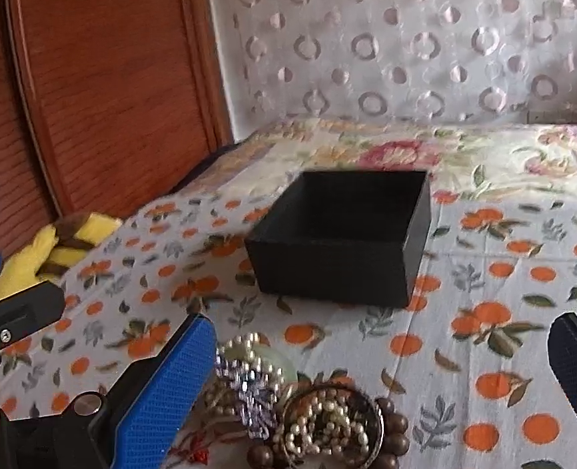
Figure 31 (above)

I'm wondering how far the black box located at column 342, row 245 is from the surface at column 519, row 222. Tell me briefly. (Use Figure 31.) Just about 193 mm.
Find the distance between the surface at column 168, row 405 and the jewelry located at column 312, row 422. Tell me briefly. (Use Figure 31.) roughly 139 mm
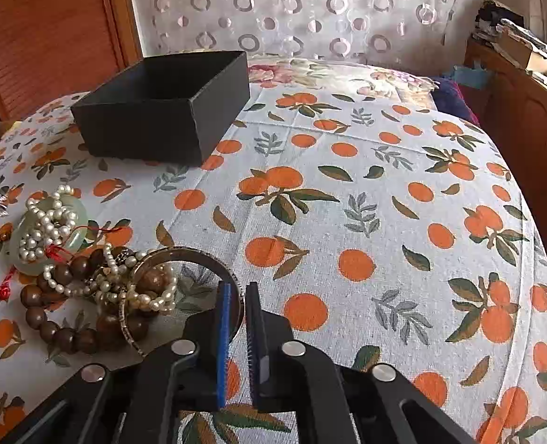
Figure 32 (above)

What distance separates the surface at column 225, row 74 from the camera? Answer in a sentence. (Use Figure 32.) It's roughly 215 mm from the lens.
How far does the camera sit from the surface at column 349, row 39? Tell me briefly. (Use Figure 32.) Depth: 1680 mm.
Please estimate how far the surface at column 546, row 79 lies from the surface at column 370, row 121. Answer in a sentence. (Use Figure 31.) It's about 1003 mm.
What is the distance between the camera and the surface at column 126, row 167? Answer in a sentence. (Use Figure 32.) I'd estimate 220 mm.
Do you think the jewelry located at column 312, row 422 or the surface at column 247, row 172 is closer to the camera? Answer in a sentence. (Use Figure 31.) The nearer one is the jewelry located at column 312, row 422.
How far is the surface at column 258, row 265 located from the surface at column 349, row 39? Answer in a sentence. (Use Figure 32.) It's about 2071 mm.
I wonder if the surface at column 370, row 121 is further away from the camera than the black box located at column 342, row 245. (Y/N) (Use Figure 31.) Y
